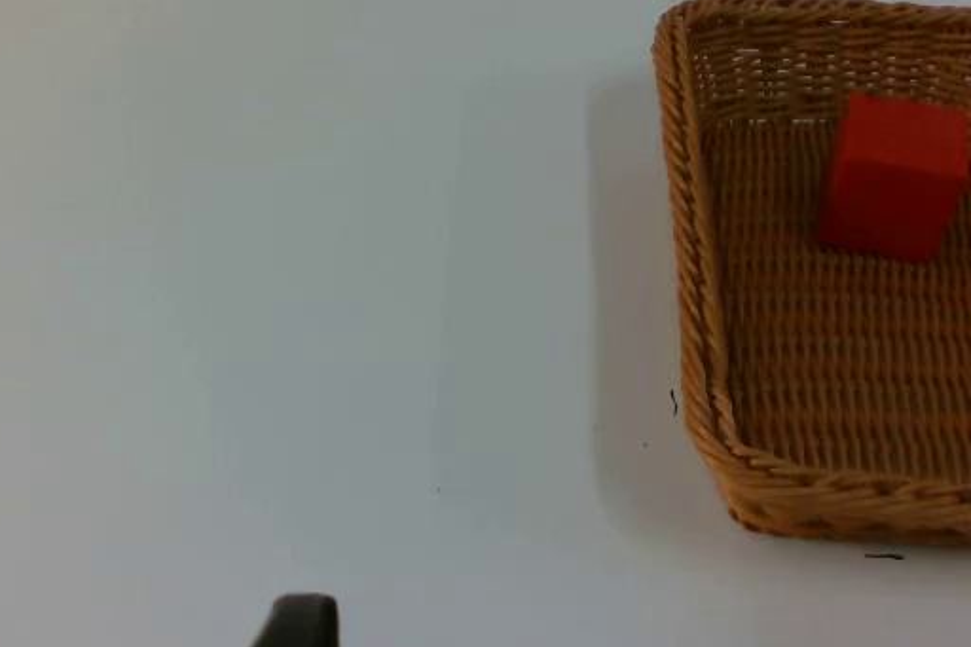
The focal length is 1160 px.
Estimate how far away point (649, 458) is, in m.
0.477
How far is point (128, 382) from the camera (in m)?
0.516
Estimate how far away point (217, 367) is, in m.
0.520
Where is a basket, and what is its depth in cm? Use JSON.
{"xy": [825, 355], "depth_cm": 49.4}
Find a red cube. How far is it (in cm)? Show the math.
Position in the image: (897, 181)
Opposite edges: (882, 255), (913, 101)
Apparent size = √((913 - 882)² + (255 - 101)²) = 157 px
True size ≈ 6.8 cm
Depth = focal length · true size / apparent size = 1160 · 6.8 / 157 = 50.2 cm
